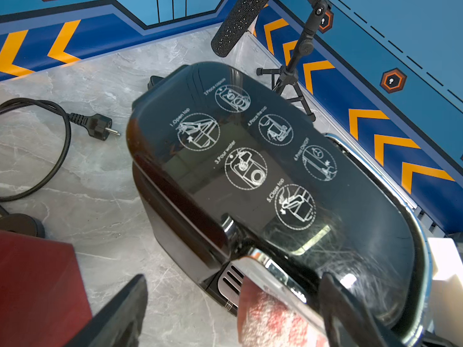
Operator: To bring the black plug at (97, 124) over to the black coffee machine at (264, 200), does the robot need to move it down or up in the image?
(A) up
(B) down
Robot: B
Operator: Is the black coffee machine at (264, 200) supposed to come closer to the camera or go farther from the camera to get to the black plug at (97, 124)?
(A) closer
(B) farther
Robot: B
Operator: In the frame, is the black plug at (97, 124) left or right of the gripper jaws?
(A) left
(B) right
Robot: A
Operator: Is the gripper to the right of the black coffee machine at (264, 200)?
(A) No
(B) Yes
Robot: A
